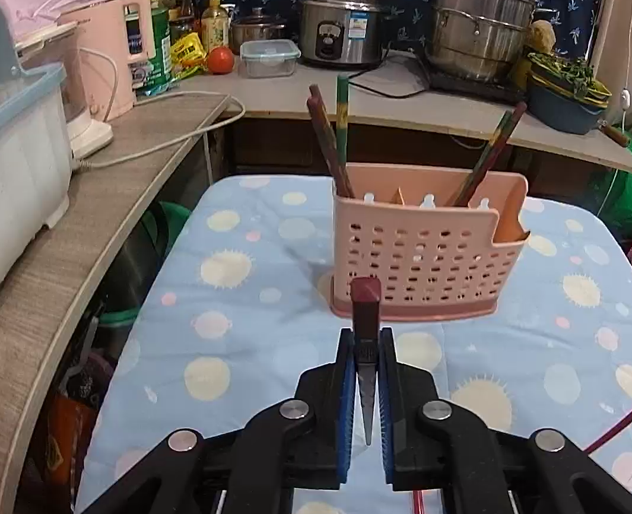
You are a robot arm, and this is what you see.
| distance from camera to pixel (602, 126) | 0.786 metres |
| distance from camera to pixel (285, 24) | 0.967 metres |
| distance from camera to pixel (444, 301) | 0.356 metres |
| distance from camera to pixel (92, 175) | 0.461 metres |
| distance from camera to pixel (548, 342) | 0.335 metres |
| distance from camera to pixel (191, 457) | 0.062 metres |
